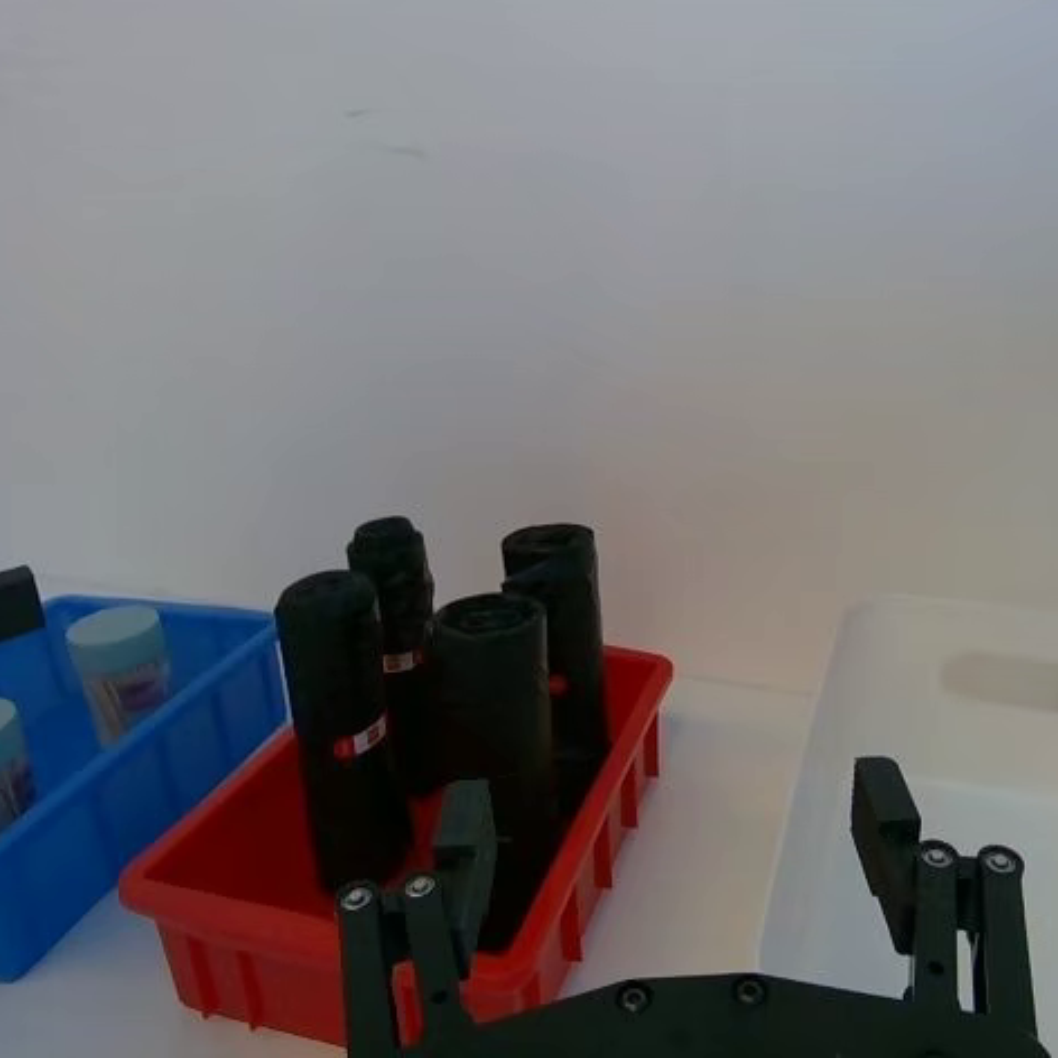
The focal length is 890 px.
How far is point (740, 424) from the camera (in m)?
0.55
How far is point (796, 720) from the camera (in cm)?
56.9
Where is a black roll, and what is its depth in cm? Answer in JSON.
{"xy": [330, 637], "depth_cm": 37.7}
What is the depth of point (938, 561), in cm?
54.0
